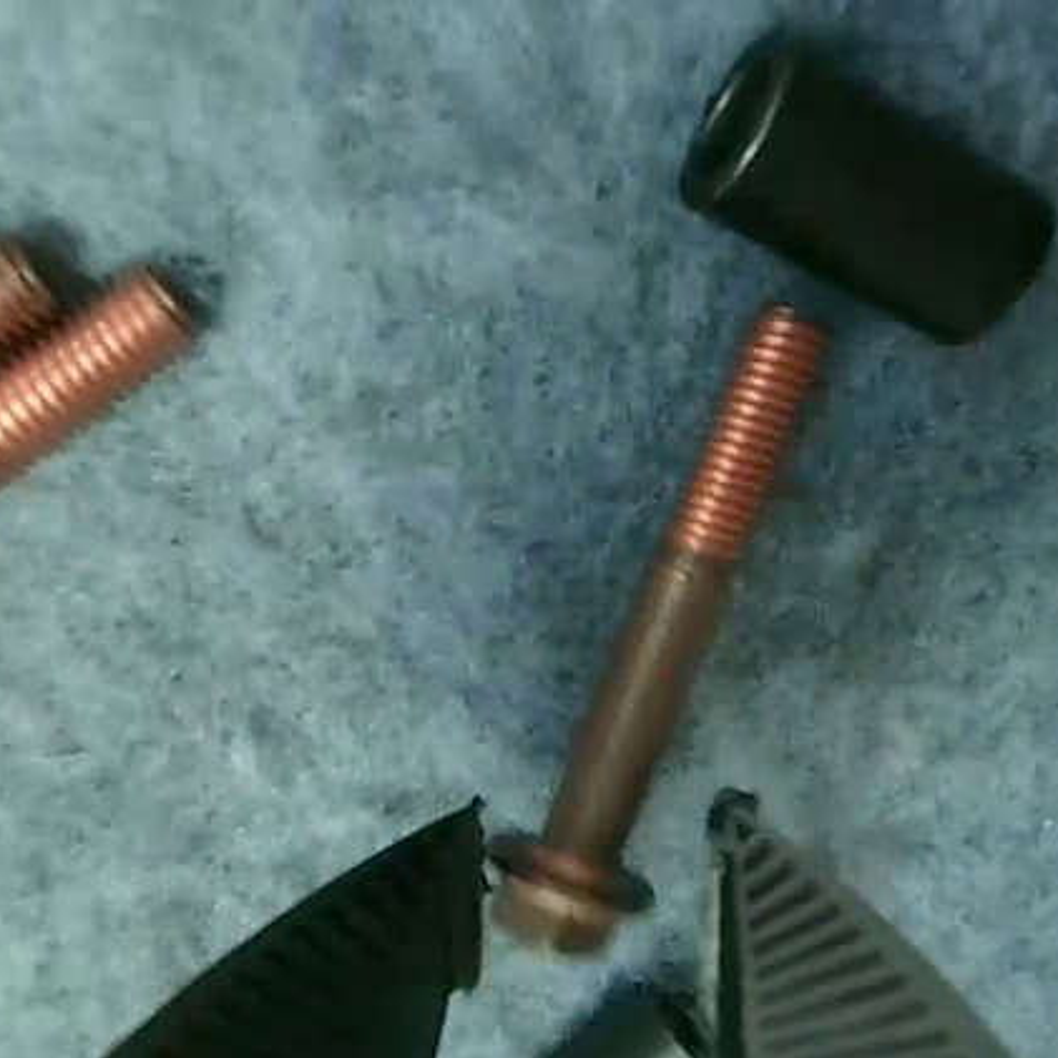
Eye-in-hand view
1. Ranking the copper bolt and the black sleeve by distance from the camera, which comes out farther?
The copper bolt.
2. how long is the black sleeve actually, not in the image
About 3.5 centimetres.
